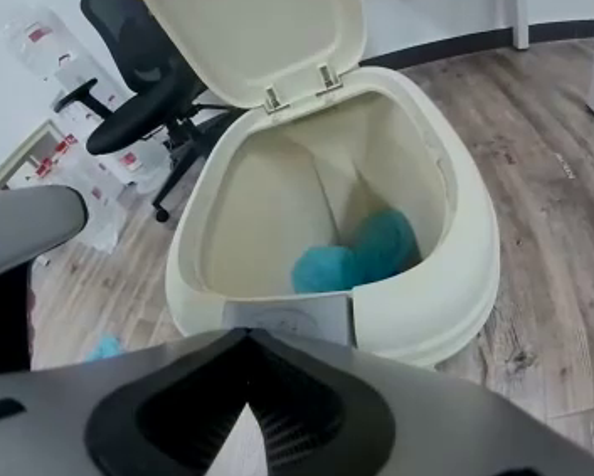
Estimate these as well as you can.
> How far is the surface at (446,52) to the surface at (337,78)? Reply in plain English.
Taking depth into account, the surface at (446,52) and the surface at (337,78) are 1022mm apart.
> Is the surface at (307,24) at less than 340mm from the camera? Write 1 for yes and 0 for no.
1
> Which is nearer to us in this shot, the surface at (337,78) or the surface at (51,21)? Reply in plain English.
Comparing how far the surface at (337,78) and the surface at (51,21) are from the camera, the nearer is the surface at (337,78).
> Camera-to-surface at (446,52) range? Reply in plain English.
The z-distance from the camera to the surface at (446,52) is 836mm.
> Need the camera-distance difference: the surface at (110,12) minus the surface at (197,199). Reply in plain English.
Along the optical axis, the surface at (110,12) lies beyond the surface at (197,199) by 400mm.
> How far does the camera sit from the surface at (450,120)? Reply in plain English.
The estimated depth of the surface at (450,120) from the camera is 679mm.
